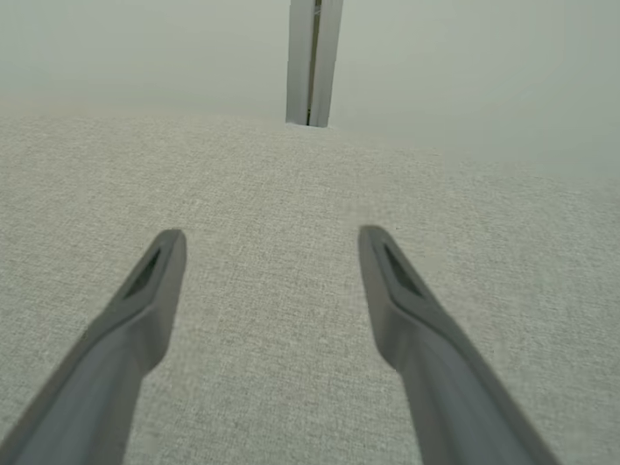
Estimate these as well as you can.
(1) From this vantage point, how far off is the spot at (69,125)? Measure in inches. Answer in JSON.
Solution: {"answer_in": 15.2}
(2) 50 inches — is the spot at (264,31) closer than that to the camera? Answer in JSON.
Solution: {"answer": true}
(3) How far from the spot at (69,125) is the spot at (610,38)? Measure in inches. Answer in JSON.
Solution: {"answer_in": 26.9}
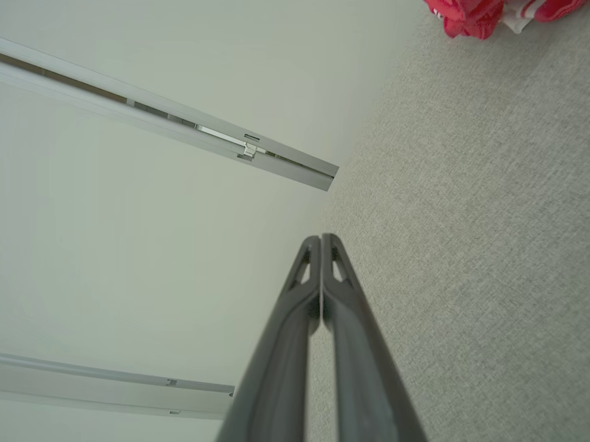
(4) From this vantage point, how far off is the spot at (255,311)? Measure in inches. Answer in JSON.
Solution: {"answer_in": 40.4}
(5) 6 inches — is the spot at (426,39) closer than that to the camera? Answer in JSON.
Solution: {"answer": false}
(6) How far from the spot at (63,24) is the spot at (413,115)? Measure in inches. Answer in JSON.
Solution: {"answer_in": 26.8}
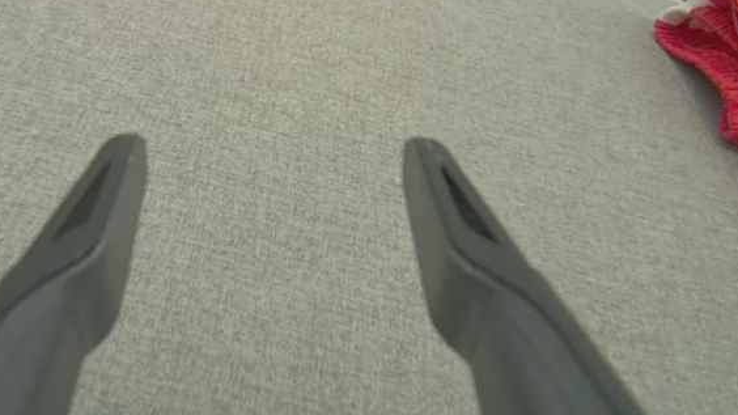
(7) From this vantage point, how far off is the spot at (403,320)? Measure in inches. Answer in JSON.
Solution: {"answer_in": 7.6}
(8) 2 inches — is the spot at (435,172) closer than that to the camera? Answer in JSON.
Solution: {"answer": false}
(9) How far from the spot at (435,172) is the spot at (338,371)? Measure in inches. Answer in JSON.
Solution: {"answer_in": 3.7}
